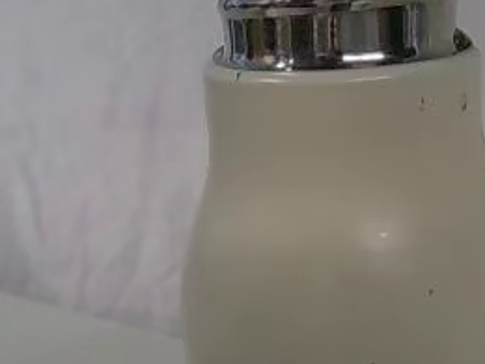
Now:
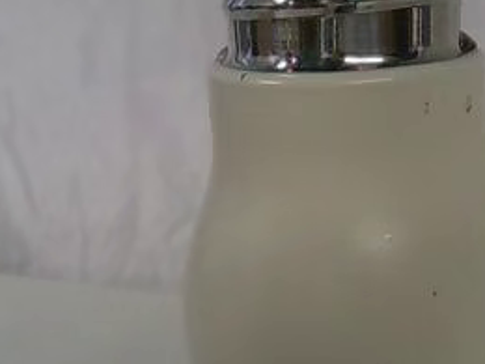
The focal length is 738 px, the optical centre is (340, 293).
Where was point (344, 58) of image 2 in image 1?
moved
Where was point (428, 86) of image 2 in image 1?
moved
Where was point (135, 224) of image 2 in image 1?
[135, 261]
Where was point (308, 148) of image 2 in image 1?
moved
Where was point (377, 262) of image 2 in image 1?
moved
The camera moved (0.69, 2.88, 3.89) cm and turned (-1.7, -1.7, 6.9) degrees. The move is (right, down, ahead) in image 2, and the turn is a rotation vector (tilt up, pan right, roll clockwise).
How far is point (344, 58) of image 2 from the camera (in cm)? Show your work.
Same point in image 1: it moved, so can't triangulate
Depth by eye: about 11.0 cm
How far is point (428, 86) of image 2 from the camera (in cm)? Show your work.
Same point in image 1: it moved, so can't triangulate
Depth by eye: about 11.0 cm
